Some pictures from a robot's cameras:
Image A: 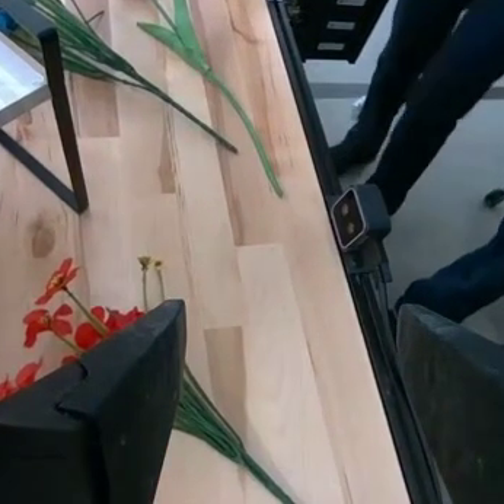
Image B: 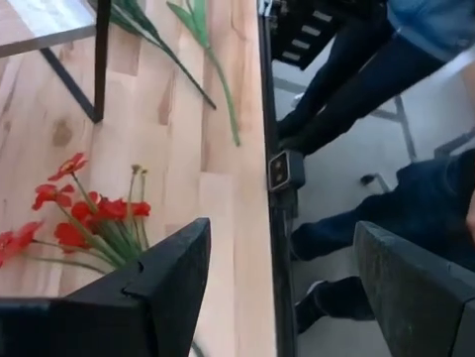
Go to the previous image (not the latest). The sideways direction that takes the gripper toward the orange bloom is left.
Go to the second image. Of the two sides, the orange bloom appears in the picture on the left.
